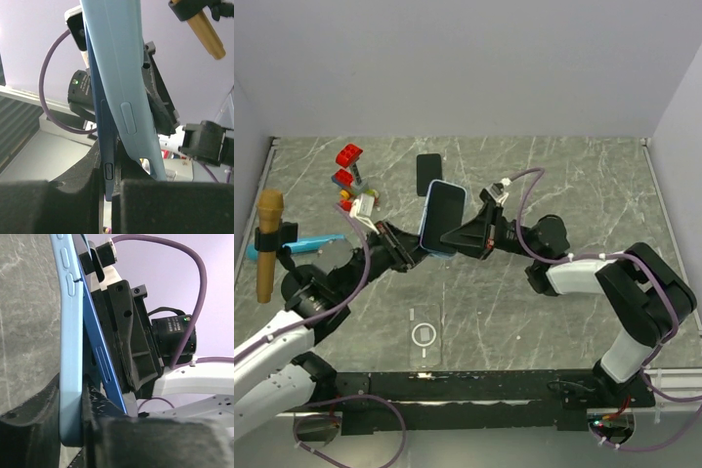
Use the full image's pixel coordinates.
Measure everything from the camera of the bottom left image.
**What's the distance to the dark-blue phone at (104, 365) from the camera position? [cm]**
13cm

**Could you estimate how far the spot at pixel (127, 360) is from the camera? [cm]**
15cm

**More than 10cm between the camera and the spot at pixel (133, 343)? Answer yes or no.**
Yes

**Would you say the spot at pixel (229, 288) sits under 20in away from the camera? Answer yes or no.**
No

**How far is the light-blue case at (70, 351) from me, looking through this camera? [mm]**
105mm

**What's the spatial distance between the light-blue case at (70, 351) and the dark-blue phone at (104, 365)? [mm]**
28mm

